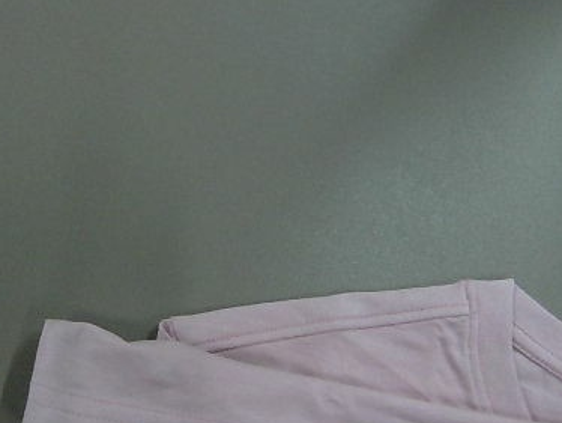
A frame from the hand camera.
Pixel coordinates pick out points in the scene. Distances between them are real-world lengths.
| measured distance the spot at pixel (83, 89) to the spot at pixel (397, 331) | 17 cm |
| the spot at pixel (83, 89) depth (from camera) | 30 cm |
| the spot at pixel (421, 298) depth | 31 cm |
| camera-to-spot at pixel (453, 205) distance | 33 cm |
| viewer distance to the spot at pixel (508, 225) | 33 cm |
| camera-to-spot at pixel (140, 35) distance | 32 cm |
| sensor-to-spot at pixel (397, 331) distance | 30 cm |
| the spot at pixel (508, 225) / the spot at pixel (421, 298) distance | 6 cm |
